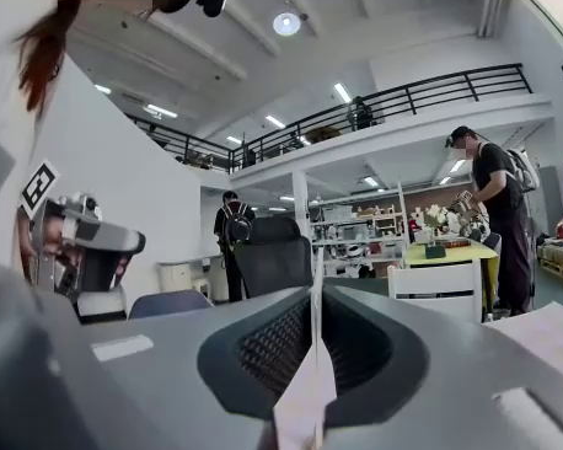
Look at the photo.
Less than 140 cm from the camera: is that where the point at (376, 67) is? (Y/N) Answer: N.
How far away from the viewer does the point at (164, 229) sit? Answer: The camera is 250 cm from the point at (164, 229).
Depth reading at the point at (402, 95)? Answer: The depth is 254 cm.
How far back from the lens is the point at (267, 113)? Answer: It's roughly 644 cm from the lens.
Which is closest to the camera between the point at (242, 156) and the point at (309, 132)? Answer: It looks like the point at (309, 132) is nearer.
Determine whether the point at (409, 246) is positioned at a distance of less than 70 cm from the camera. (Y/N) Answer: N.
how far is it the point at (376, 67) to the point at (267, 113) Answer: 447 cm
